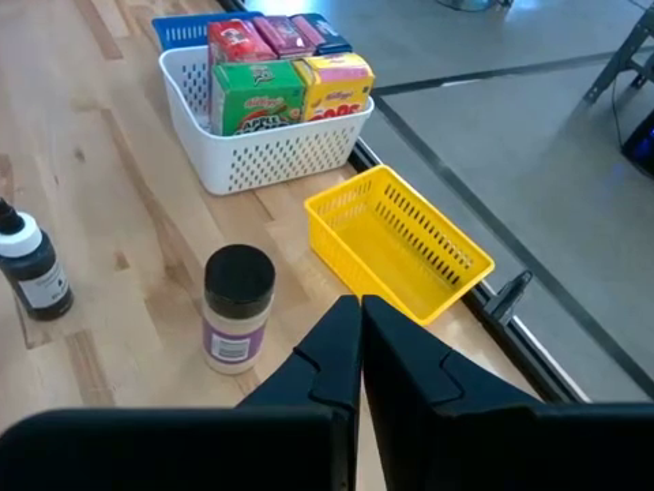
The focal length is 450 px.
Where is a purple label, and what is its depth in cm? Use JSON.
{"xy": [230, 348], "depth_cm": 31.8}
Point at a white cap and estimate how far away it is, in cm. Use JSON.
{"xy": [12, 246], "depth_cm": 27.6}
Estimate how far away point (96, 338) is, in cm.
34.4
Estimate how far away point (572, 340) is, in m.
1.508
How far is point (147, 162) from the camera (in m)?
0.467
